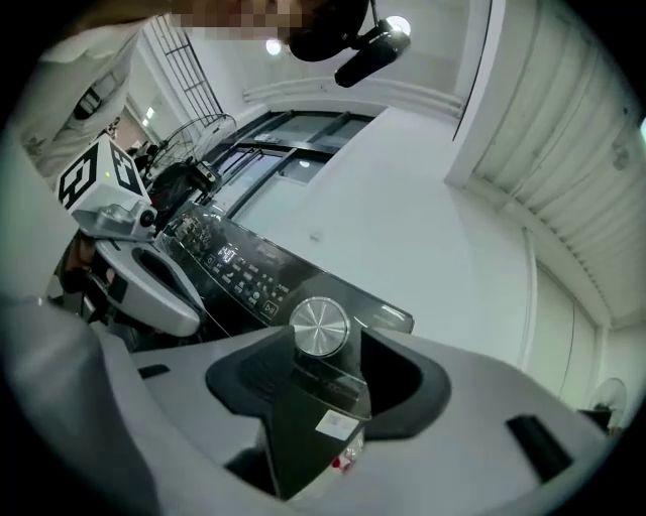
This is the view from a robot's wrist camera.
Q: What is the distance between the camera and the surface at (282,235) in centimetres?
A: 114.7 centimeters.
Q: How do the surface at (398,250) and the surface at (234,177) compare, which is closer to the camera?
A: The surface at (398,250).
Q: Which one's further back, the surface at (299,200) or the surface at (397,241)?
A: The surface at (299,200).
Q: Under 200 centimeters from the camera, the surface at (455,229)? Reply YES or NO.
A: YES.
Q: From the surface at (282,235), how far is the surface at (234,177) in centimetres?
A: 199.1 centimeters.
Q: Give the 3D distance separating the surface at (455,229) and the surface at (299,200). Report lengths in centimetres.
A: 133.2 centimeters.
